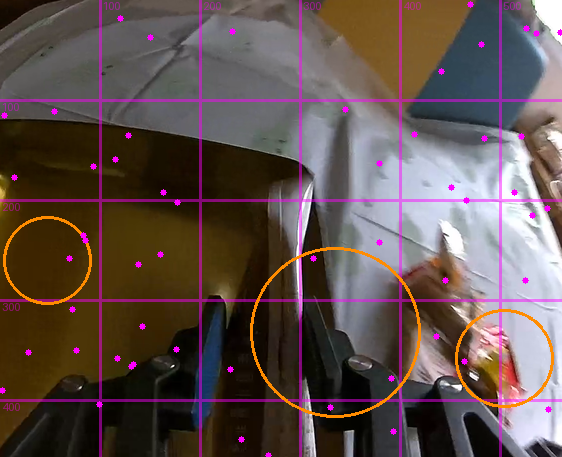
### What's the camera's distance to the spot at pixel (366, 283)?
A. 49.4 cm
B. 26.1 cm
B

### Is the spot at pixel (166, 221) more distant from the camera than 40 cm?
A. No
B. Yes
A

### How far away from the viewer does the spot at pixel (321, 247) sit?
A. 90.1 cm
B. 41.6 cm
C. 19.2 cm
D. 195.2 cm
C

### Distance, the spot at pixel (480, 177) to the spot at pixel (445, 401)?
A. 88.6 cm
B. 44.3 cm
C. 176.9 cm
A

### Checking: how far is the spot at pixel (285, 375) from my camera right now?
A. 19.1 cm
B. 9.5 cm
B

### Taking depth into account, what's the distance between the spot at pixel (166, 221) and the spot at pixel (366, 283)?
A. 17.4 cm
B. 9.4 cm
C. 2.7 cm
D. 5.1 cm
A

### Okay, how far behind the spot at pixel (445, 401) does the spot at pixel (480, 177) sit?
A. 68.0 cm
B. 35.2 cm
A

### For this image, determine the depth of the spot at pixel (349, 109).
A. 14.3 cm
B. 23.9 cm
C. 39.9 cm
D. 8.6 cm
C

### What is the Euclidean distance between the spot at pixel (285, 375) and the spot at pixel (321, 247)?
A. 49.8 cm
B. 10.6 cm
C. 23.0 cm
B

